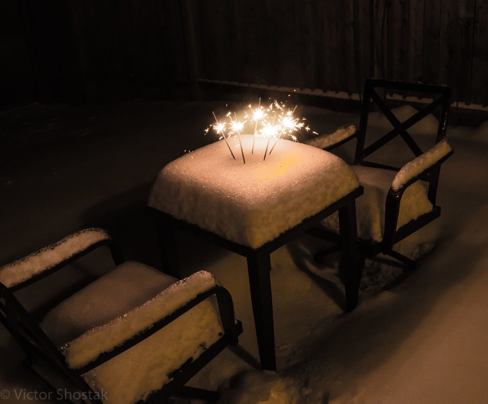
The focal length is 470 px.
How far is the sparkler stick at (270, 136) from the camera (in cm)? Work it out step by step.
Opposite edges: (276, 111), (263, 160)
Real size ≈ 25.8 cm
Apparent size = √((276 - 263)² + (160 - 111)²) = 51 px
Depth = focal length · real size / apparent size = 470 · 25.8 / 51 = 237.8 cm
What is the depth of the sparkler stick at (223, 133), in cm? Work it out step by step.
Opposite edges: (212, 111), (235, 159)
Real size ≈ 28.3 cm
Apparent size = √((235 - 212)² + (159 - 111)²) = 53 px
Depth = focal length · real size / apparent size = 470 · 28.3 / 53 = 251.0 cm
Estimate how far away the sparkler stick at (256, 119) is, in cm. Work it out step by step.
Opposite edges: (260, 97), (252, 154)
Real size ≈ 30.5 cm
Apparent size = √((260 - 252)² + (154 - 97)²) = 58 px
Depth = focal length · real size / apparent size = 470 · 30.5 / 58 = 247.2 cm
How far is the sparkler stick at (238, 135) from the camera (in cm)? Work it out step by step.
Opposite edges: (234, 111), (244, 163)
Real size ≈ 28.6 cm
Apparent size = √((244 - 234)² + (163 - 111)²) = 53 px
Depth = focal length · real size / apparent size = 470 · 28.6 / 53 = 253.6 cm
